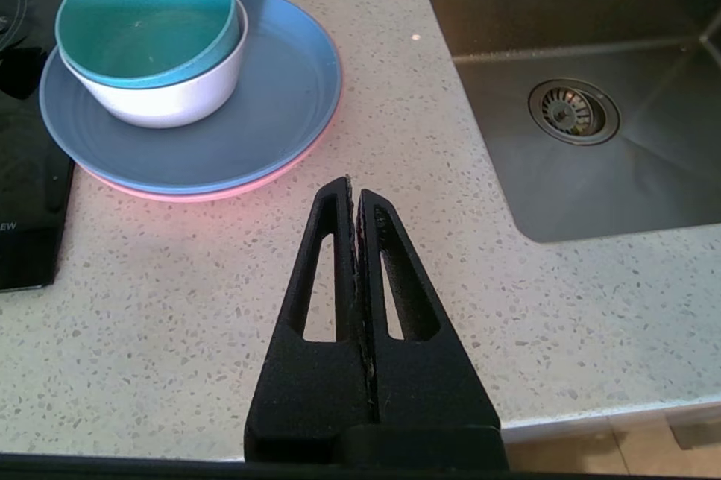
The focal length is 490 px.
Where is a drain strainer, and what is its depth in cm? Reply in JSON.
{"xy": [574, 112], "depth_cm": 61.5}
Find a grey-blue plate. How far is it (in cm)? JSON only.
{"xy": [206, 156], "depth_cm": 32.4}
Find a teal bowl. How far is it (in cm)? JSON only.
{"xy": [147, 20], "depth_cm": 35.6}
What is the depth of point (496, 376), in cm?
25.9
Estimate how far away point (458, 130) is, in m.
0.339
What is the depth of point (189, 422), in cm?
25.4
